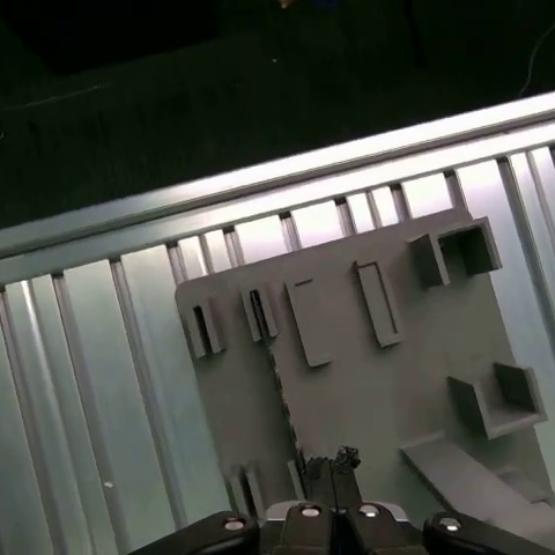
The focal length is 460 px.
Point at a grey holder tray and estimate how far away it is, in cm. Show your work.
Position in the image: (377, 326)
Opposite edges: (221, 460), (532, 374)
Apparent span = √((532 - 221)² + (460 - 374)²) = 323 px
True span ≈ 20.0 cm
Depth = focal length · true span / apparent span = 460 · 20.0 / 323 = 28.5 cm
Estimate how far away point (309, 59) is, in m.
1.144
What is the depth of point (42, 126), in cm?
110.9
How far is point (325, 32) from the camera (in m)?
1.151
